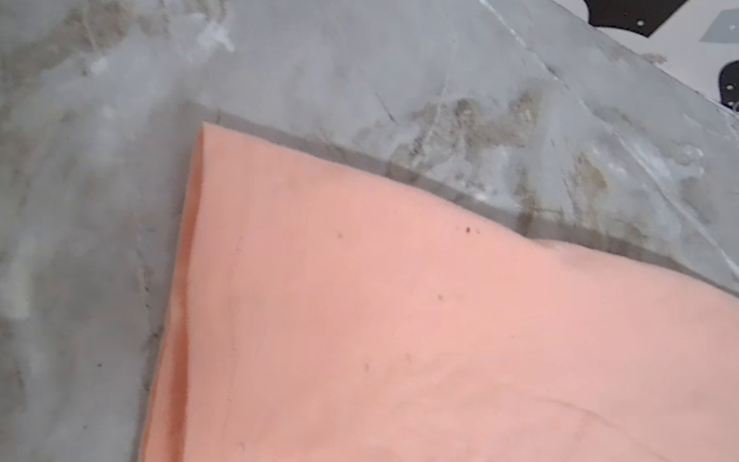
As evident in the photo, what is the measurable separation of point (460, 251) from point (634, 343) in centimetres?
9.2

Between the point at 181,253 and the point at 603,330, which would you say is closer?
the point at 181,253

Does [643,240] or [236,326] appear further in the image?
[643,240]

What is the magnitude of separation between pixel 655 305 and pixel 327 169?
0.161m

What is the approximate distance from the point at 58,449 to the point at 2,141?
80mm

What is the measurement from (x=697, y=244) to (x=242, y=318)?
22.9 cm

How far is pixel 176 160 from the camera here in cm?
16.8

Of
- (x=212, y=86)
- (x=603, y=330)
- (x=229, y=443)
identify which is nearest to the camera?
(x=229, y=443)

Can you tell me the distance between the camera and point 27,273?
134mm

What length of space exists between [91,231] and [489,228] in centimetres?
14.7

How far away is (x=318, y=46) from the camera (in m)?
0.210

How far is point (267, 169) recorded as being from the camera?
0.183 meters

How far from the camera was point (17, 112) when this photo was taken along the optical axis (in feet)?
0.476

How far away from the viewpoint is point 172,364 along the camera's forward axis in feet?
0.485

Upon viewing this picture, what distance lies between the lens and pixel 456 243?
0.717 ft

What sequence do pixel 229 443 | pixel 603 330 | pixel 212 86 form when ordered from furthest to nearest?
pixel 603 330 → pixel 212 86 → pixel 229 443

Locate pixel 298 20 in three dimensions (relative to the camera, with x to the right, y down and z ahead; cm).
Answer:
(-2.7, -6.8, 20.9)

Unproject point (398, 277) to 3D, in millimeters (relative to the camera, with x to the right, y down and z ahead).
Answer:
(9, 16, 200)

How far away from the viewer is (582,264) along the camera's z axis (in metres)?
0.252

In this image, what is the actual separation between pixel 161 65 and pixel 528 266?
0.152 meters

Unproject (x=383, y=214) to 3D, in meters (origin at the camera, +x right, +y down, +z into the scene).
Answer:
(0.003, -0.004, 0.204)

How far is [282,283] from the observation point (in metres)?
0.175

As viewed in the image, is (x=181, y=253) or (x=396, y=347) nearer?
(x=181, y=253)
